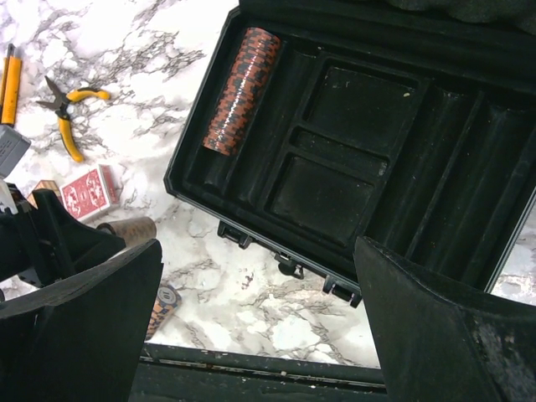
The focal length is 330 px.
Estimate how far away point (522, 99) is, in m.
0.267
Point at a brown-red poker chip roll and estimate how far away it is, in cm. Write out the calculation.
Pixel: (257, 54)
Opposite edges: (219, 151), (266, 31)
Size in the image = sqrt((266 - 219)^2 + (151 - 31)^2) = 129 px
Actual size ≈ 13.1 cm
Depth = focal length * actual size / size in the image = 330 * 13.1 / 129 = 33.5 cm
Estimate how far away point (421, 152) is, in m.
0.309
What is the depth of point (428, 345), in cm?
8.0
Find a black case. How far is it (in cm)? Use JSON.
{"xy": [391, 133], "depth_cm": 32.0}
